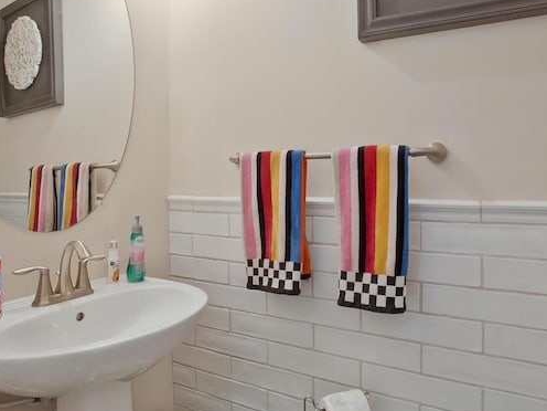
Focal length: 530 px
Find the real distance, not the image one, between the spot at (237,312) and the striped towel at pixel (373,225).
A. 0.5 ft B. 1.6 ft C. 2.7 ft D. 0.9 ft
B
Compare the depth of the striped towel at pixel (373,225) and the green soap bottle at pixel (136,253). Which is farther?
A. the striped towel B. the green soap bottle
B
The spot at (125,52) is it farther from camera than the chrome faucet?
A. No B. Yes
B
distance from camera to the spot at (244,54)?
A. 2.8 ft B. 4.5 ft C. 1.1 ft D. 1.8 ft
B
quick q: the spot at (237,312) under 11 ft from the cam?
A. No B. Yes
B
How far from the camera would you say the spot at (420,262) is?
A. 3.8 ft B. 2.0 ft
A
